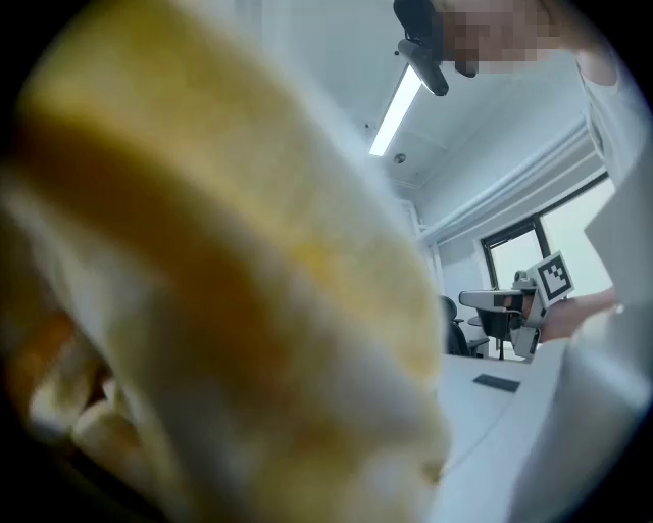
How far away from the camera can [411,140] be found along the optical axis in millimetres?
1925

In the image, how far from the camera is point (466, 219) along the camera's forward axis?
1620mm

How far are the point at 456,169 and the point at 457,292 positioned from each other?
200.3 centimetres

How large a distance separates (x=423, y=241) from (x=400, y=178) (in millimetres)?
1378

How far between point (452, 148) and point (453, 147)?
0.03 metres

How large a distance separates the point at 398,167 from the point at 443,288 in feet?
7.66

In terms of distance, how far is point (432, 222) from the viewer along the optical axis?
7.817 feet

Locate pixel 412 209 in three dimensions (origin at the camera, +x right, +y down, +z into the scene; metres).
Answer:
(1.580, -0.951, 2.600)

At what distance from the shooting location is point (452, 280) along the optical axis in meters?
2.11

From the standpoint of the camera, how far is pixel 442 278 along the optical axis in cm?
227.8

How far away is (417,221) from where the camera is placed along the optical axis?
2552 millimetres

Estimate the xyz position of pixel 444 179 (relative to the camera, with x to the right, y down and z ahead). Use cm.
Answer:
(200.0, -140.4, 210.4)

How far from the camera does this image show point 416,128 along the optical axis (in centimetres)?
170.4

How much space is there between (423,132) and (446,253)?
6.633ft

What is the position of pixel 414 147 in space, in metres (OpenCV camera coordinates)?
(1.448, -1.897, 2.040)

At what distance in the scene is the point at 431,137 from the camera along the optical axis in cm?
178.5

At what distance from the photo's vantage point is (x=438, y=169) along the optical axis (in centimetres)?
219.1
